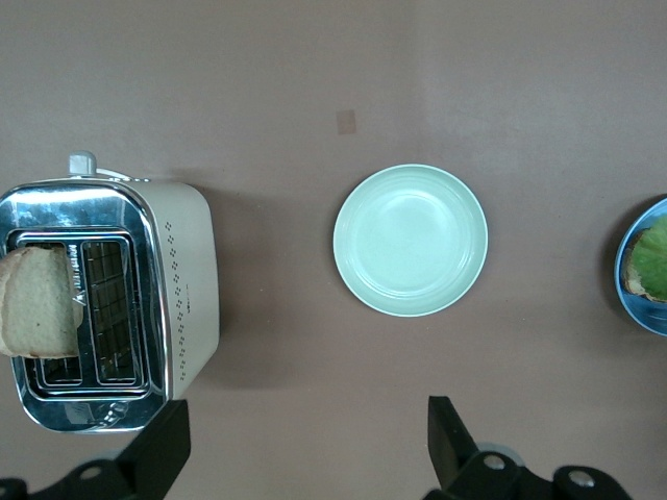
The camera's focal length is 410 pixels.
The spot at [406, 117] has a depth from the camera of 52.0 cm.
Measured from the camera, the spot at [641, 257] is 51.9 cm away.
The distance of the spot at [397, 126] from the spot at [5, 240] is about 43.8 cm.
